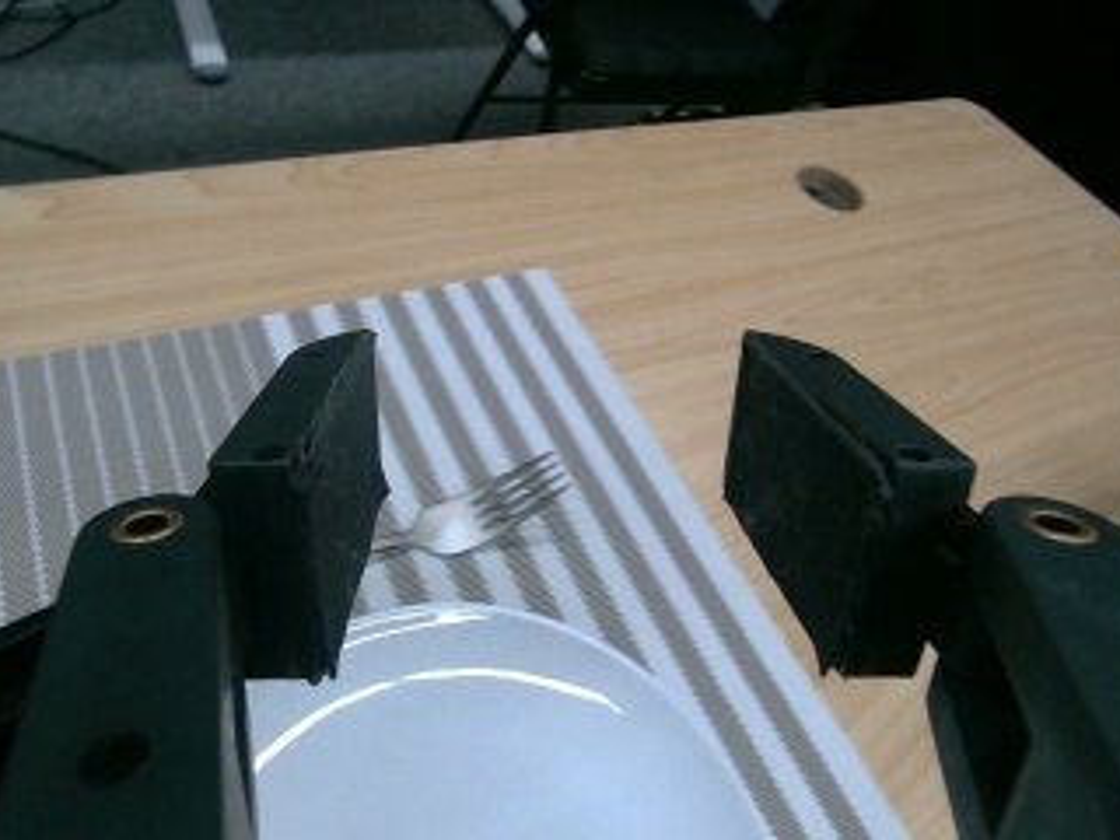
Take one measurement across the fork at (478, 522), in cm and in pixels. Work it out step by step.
Physical span: about 2.3 cm
Edge pixels: (464, 493), (488, 544)
Span in pixels = sqrt((488 - 464)^2 + (544 - 493)^2) = 56 px
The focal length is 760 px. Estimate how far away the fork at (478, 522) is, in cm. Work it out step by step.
Depth = focal length * physical span / span in pixels = 760 * 2.3 / 56 = 31.2 cm
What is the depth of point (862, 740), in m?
0.29
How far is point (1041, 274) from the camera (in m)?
0.51
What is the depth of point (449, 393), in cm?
34.7
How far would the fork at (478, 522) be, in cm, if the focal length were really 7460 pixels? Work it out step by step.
Depth = focal length * physical span / span in pixels = 7460 * 2.3 / 56 = 306.4 cm
